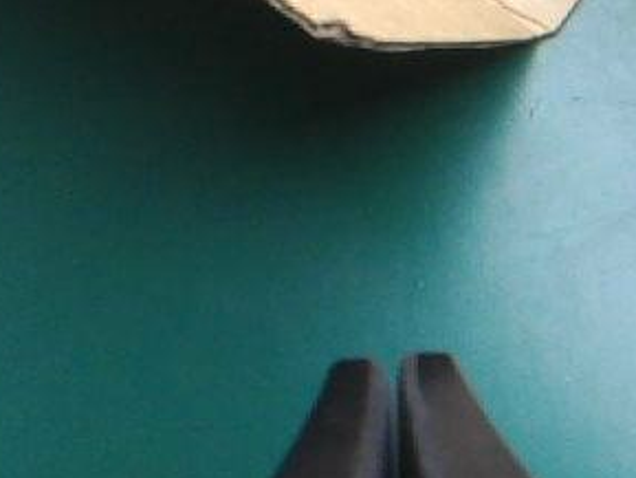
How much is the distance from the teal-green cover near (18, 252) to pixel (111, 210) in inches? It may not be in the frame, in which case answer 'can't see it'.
Roughly 0.8 in.
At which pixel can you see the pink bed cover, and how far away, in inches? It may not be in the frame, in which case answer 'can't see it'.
can't see it
